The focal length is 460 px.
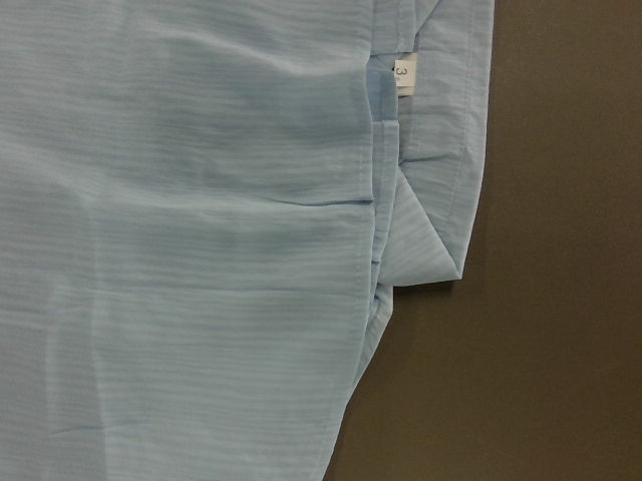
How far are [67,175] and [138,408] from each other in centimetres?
14.0

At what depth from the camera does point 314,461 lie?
0.247 m

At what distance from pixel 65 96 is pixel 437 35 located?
0.720 ft

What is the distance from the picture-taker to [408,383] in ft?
0.815

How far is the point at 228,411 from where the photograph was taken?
0.253 m

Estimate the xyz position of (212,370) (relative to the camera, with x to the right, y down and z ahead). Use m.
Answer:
(-0.060, 0.072, 0.255)

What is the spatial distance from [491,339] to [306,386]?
0.334ft

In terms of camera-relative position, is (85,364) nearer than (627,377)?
No

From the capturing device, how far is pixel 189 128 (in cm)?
26.5

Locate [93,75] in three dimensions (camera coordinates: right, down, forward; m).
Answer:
(-0.135, -0.097, 0.274)

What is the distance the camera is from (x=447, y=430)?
0.244 m

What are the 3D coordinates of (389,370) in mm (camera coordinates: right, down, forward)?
(36, 71, 249)

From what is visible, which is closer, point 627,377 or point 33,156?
point 627,377

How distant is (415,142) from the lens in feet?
0.841

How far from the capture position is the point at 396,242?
0.248m

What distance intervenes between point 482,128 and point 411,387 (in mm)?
145

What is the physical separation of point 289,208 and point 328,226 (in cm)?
2.4

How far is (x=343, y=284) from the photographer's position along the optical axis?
0.249m

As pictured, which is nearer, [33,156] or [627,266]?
[627,266]

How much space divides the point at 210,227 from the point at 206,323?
0.053m

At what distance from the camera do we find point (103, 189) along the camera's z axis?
10.54 inches
